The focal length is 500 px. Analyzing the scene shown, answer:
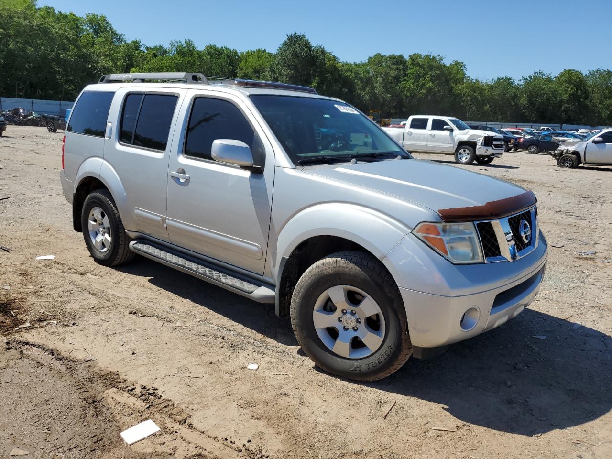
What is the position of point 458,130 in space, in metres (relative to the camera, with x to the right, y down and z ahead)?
(6.51, -4.20, 21.31)

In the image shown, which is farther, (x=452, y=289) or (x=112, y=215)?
(x=112, y=215)

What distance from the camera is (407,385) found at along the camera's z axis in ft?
11.3

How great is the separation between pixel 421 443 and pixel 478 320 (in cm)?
80

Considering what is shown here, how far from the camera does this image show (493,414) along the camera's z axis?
312cm

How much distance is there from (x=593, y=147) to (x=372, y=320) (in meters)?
21.4

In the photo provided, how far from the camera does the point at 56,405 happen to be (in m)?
3.05

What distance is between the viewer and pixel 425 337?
3025 millimetres

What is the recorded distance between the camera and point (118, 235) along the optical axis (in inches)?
207

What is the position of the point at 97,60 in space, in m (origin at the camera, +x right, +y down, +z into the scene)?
(-27.12, -21.95, 65.19)

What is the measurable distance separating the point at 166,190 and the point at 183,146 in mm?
430

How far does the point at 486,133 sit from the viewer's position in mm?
20938

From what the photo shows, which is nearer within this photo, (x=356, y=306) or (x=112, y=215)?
(x=356, y=306)

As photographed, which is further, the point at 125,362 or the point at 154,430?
the point at 125,362

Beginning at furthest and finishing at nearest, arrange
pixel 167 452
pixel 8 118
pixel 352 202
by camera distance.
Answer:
1. pixel 8 118
2. pixel 352 202
3. pixel 167 452

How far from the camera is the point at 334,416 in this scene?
3051 millimetres

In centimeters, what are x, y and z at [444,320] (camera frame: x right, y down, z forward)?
(81, 53, 294)

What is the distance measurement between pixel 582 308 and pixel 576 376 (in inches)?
59.4

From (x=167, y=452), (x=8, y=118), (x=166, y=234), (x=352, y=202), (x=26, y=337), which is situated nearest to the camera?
(x=167, y=452)

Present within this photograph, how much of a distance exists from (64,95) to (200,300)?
6718 cm

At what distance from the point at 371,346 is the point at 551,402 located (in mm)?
1232

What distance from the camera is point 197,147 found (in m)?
4.32

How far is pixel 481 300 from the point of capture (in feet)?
9.89
